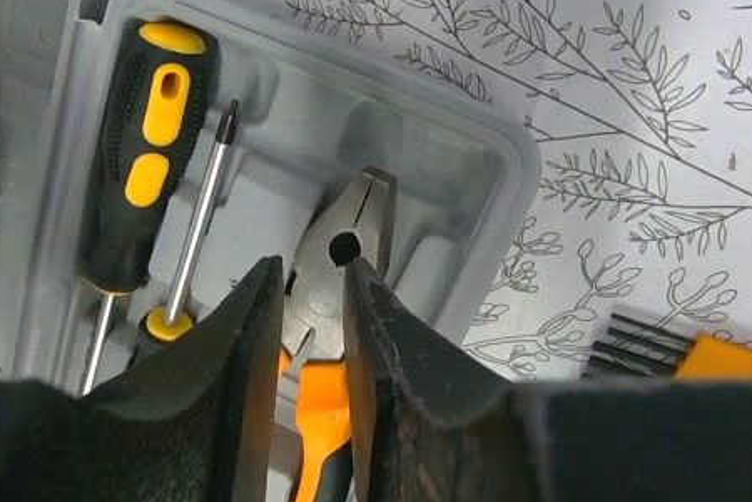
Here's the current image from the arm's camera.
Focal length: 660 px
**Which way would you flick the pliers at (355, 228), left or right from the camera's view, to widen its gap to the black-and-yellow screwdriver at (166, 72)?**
right

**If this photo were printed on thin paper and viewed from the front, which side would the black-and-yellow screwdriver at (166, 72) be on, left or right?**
left

